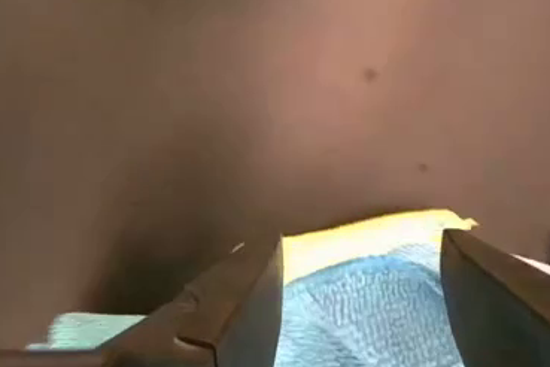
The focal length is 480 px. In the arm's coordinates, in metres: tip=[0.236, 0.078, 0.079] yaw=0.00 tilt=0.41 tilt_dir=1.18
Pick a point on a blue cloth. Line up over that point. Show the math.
Blue cloth: pixel (359, 328)
Going straight down, the gripper lands at: (309, 219)
Error right in the picture ≈ 0.013 m
Error up in the picture ≈ -0.035 m
Picture right, in the arm's axes = (cos(yaw), sin(yaw)) = (cos(0.00), sin(0.00)) = (1.000, 0.000)
Picture up, in the arm's axes = (-sin(yaw), cos(yaw)) = (0.000, 1.000)
Move = error right · picture right + error up · picture up = 0.013 · (1.000, 0.000) + (-0.035) · (0.000, 1.000) = (0.013, -0.035) m
Target = tip + move = (0.236, 0.078) + (0.013, -0.035) = (0.249, 0.043) m
Length of the move = √(0.013² + (-0.035)²) = 0.037 m
Already lined up (within 0.02 m)? 0.037 ≥ 0.02, so no
